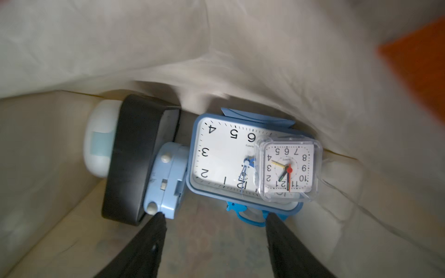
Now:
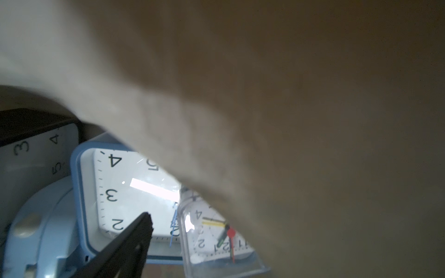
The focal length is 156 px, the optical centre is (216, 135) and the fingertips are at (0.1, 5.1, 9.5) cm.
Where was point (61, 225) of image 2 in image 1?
[180, 162]
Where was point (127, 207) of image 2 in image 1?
[213, 161]
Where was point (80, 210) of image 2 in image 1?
[191, 156]
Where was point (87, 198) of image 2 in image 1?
[194, 149]
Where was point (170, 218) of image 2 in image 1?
[238, 174]
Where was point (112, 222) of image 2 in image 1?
[201, 171]
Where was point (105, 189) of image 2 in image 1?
[202, 147]
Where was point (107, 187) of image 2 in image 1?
[203, 146]
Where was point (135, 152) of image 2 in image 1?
[228, 123]
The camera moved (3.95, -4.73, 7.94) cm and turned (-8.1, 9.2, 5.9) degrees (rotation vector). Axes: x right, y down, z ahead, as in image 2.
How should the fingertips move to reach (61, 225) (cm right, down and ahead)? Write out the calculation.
Same point in image 1: (180, 162)
Lens distortion: small
Without the rotation = (180, 162) rotated by (8.1, -9.2, -5.9) degrees = (155, 145)
Disparity in x = 155 - 61 = 94 px
Pixels from centre = 155 - 216 = -61 px
Depth = (focal length · move right - pixels from centre · move ahead) / disparity = (156 · 3.95 - (-61) · 7.94) / 94 = (616.2 - (-484.34)) / 94 = 1100.54 / 94 = 11.7 cm
Right of the camera ≈ -11.7 cm
Down from the camera ≈ 6.4 cm
From the fingertips = (right, down, depth) - fingertips = (-11.7, 6.4, 11.7) - (0.1, 5.1, 9.5) = (-11.8, 1.3, 2.2) cm
Would the fingertips close on that exact spot? no
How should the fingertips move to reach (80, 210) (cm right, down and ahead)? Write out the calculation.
Same point in image 1: (191, 156)
Lens distortion: small
Without the rotation = (191, 156) rotated by (8.1, -9.2, -5.9) degrees = (166, 138)
Disparity in x = 166 - 80 = 86 px
Pixels from centre = 166 - 216 = -50 px
Depth = (focal length · move right - pixels from centre · move ahead) / disparity = (156 · 3.95 - (-50) · 7.94) / 86 = (616.2 - (-397)) / 86 = 1013.2 / 86 = 11.8 cm
Right of the camera ≈ -10.3 cm
Down from the camera ≈ 5.3 cm
From the fingertips = (right, down, depth) - fingertips = (-10.3, 5.3, 11.8) - (0.1, 5.1, 9.5) = (-10.4, 0.2, 2.3) cm
Would the fingertips close on that exact spot? no
